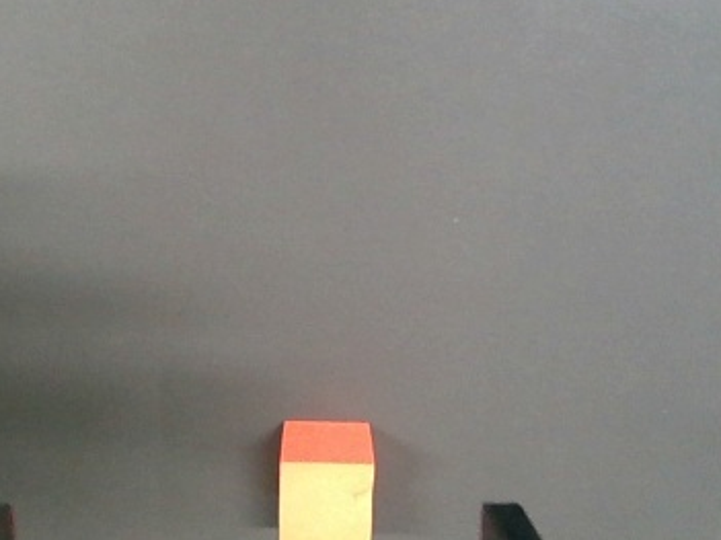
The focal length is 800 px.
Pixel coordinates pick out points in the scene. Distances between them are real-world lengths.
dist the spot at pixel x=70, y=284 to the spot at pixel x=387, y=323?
Roughly 21.8 centimetres in a straight line.

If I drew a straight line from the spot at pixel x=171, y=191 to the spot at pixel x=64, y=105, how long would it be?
About 8.9 centimetres, straight-line.

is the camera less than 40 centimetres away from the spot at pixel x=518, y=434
Nope.

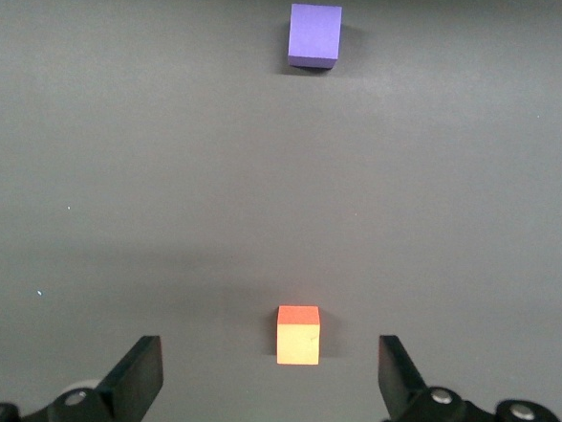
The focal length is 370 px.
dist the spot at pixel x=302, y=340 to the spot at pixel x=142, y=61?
Roughly 45.1 centimetres in a straight line.

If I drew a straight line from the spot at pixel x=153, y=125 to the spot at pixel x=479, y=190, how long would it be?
About 48.1 centimetres, straight-line.

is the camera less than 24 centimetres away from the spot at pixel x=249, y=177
Nope.

